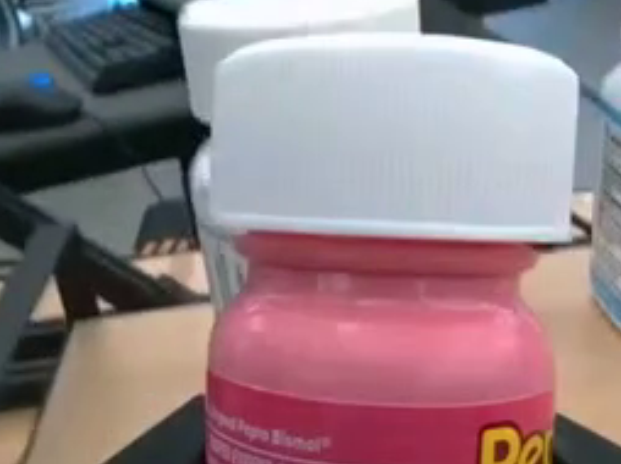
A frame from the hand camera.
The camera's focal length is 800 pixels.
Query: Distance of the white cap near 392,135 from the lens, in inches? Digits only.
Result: 2.7
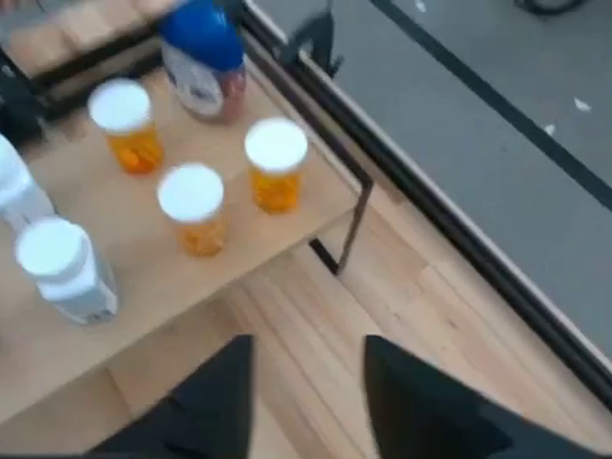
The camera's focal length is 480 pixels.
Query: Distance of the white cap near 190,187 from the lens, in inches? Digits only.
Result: 13.2
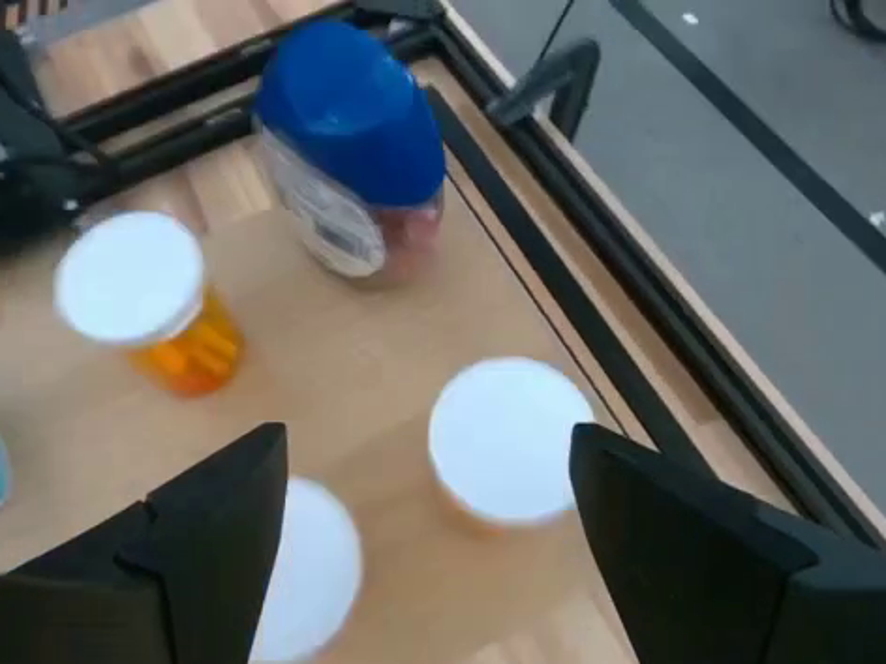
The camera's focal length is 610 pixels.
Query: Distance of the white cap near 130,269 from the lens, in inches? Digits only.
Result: 7.4
